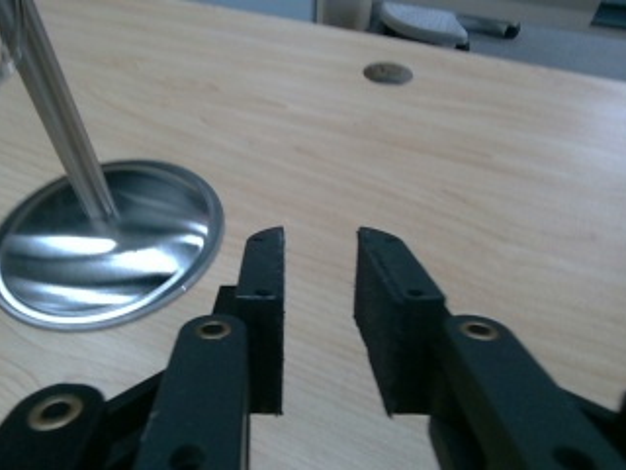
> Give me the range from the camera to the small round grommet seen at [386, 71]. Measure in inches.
around 16.8in
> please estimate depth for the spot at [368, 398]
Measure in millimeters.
around 200mm
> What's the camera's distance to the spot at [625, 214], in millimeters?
around 295mm
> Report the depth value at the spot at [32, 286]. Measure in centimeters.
around 22.8cm
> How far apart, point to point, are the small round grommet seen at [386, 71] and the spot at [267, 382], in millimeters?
around 406mm
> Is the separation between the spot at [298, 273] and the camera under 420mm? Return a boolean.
true
